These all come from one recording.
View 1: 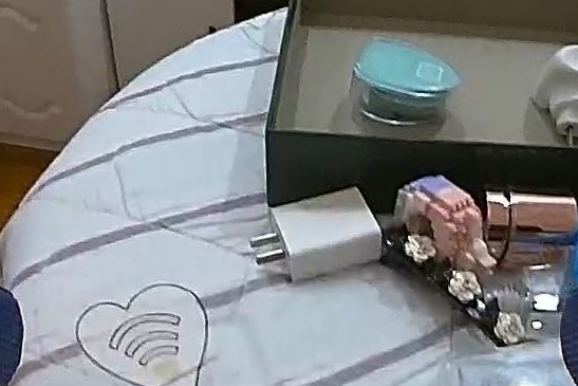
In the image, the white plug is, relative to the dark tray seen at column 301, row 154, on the right.
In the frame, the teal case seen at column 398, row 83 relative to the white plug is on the left.
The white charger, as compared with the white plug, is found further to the left in the image.
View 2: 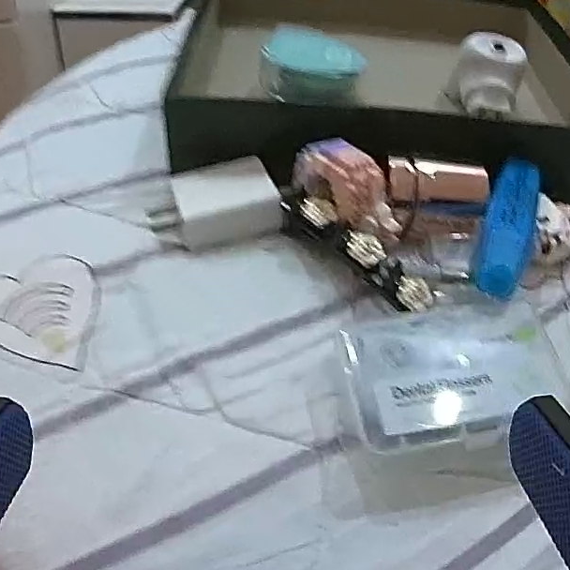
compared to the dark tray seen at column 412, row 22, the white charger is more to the left in this shot.
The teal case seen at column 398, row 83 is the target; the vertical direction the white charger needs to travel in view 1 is up.
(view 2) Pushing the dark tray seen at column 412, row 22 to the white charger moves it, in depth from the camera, closer
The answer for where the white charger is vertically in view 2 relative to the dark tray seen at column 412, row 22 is down.
